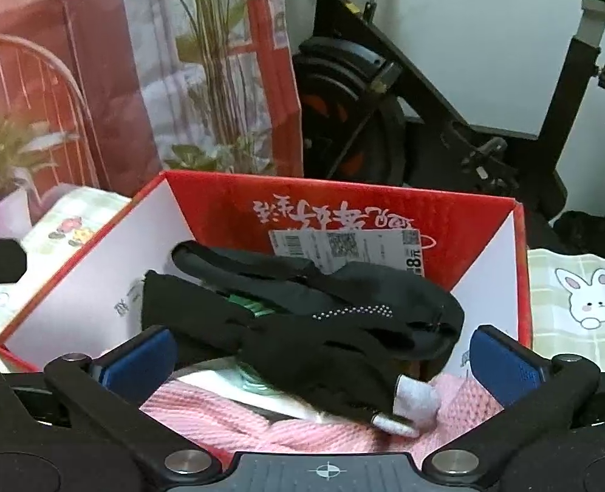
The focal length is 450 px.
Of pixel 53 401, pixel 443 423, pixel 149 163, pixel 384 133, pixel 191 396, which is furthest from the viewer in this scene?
pixel 384 133

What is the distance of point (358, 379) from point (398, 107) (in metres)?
0.908

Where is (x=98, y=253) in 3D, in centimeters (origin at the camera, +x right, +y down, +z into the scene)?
(-15.9, 0.7, 32.9)

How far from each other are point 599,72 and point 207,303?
82.8cm

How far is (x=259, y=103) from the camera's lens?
95.2 cm

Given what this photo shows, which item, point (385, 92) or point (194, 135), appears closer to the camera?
point (194, 135)

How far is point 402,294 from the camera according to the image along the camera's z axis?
31.8cm

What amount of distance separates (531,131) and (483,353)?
117.7 cm

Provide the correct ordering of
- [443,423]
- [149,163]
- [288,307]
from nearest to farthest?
[443,423], [288,307], [149,163]

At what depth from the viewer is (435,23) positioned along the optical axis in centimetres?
109.5

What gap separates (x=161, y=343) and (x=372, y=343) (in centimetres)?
15.7

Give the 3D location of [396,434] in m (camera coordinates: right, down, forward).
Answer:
(0.050, 0.102, 0.227)

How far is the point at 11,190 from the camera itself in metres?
0.589

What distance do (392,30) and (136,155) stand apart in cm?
83.1

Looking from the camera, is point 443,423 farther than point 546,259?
No

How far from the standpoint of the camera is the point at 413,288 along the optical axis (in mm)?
326

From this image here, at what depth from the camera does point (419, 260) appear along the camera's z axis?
0.354 meters

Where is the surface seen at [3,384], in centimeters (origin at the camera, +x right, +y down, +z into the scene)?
(-5.8, 2.7, 7.1)

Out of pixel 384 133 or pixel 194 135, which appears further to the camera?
pixel 384 133

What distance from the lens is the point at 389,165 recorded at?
1.121m

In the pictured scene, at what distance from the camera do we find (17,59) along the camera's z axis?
0.527 m

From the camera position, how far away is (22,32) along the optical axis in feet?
1.692

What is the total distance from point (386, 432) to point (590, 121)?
1105 mm
